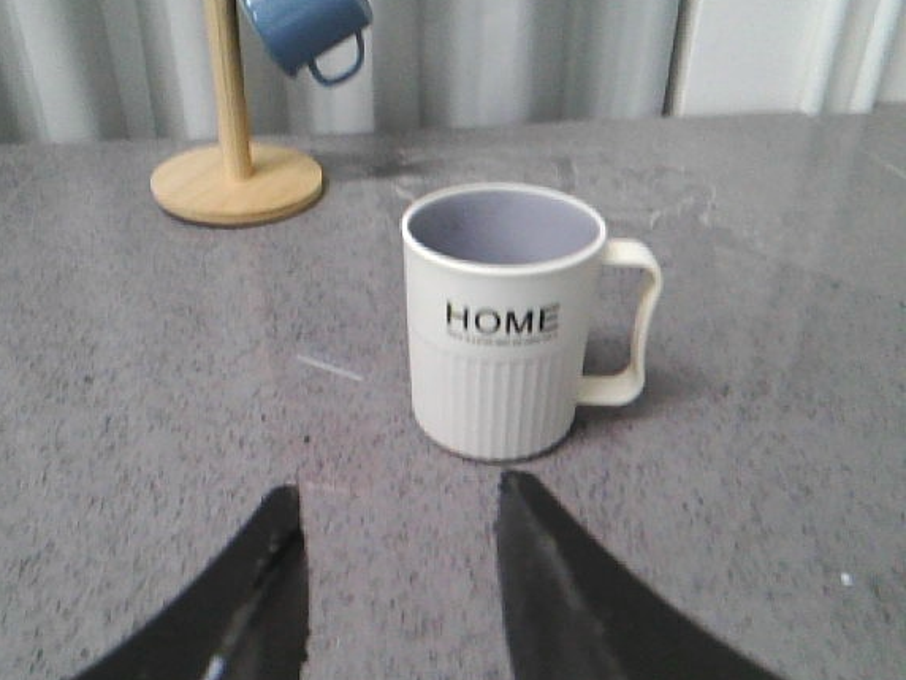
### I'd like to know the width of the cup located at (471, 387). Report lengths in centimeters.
~10.0 cm

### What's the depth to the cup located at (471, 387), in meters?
~0.305 m

